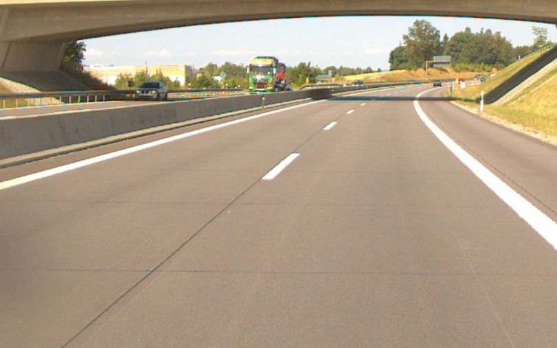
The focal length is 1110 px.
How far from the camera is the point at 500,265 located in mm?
9292

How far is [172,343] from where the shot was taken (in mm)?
6577

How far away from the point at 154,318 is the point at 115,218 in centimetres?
525

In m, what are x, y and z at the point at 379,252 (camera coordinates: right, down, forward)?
(0.90, 0.67, 9.94)

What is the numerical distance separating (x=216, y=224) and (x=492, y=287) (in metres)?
4.40

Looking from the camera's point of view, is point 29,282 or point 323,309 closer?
point 323,309

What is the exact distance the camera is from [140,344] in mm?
6642

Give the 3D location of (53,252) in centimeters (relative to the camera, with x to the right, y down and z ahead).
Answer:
(-193, 64, 998)

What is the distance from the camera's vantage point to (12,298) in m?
7.96

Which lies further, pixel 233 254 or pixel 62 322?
pixel 233 254

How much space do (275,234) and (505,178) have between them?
7.38 meters

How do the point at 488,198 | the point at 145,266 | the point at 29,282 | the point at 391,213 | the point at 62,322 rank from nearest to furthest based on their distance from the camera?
the point at 62,322 → the point at 29,282 → the point at 145,266 → the point at 391,213 → the point at 488,198

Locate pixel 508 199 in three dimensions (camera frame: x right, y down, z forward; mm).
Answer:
(2988, 326, 14285)

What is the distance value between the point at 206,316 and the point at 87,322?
2.48ft

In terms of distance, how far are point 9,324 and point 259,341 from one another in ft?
5.37

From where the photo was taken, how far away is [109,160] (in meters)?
21.0

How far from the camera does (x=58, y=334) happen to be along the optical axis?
22.6ft

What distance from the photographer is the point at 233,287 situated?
327 inches

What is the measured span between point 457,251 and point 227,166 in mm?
9820

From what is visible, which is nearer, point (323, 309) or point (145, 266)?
point (323, 309)

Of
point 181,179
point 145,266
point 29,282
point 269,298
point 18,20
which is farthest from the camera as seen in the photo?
point 18,20

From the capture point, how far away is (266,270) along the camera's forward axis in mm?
9151

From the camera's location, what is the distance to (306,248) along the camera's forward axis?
405 inches
